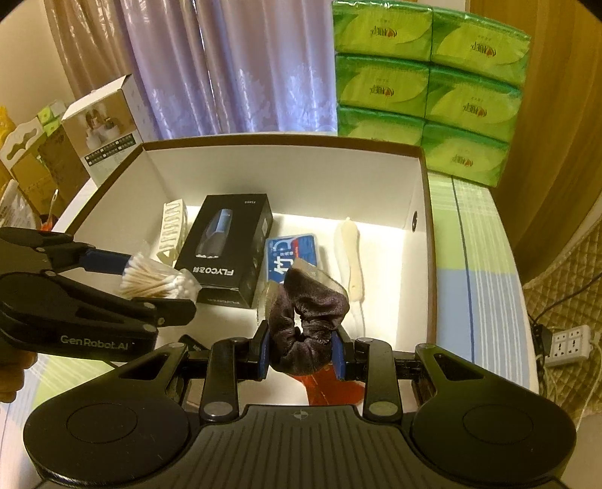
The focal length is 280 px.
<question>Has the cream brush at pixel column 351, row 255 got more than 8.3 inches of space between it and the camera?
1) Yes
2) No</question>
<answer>1)</answer>
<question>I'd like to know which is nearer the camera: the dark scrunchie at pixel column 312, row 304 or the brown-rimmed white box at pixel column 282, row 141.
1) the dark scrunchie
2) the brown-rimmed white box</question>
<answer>1)</answer>
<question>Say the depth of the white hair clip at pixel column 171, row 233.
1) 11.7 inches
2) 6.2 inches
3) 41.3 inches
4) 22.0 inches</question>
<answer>1)</answer>
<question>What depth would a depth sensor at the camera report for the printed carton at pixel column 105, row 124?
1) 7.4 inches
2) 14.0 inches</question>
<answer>2)</answer>
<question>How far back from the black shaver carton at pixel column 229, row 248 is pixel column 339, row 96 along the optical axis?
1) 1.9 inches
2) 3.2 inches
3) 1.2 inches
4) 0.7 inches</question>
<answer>2)</answer>
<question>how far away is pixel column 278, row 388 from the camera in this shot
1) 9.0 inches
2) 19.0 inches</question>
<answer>1)</answer>
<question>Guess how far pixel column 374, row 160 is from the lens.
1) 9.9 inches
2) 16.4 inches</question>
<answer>1)</answer>
